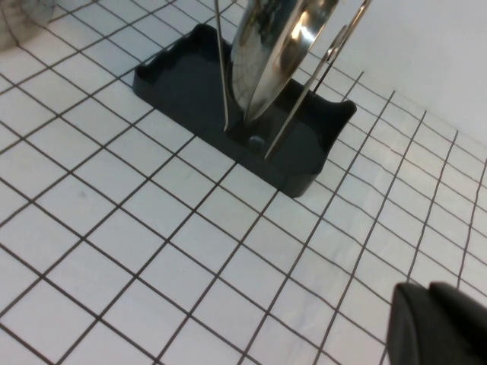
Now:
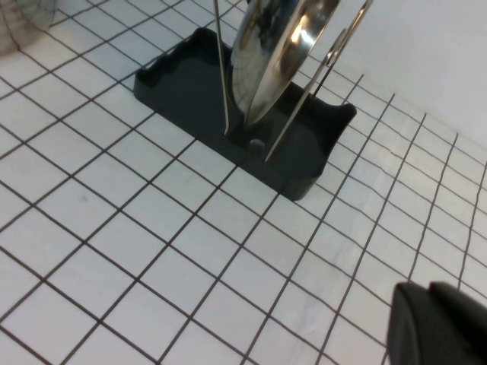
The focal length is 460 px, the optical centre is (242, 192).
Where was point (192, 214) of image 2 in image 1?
[191, 210]
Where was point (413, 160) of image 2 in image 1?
[413, 158]
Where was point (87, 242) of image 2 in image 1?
[86, 238]
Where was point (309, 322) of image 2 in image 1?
[308, 319]
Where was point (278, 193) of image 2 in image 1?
[277, 190]
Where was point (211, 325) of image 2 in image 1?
[210, 322]
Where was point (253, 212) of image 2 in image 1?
[253, 209]
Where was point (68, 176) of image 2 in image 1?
[66, 172]
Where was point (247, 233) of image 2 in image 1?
[247, 230]
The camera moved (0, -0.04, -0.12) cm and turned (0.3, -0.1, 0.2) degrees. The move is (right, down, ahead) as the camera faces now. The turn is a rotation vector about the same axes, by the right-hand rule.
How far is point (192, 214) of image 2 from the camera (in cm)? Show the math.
In image 1: (191, 210)
Lens distortion: small
With the camera's turn undone = (191, 210) rotated by (-0.3, 0.1, -0.2) degrees = (192, 213)
Parallax in y = 213 - 214 = -1 px, too small to triangulate
Estimated depth: about 39.5 cm
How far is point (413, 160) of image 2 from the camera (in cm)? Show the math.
In image 1: (413, 158)
Lens distortion: small
With the camera's turn undone = (413, 158) rotated by (-0.3, 0.1, -0.2) degrees = (414, 160)
Parallax in x = 414 - 413 = 1 px, too small to triangulate
Estimated depth: about 54.5 cm
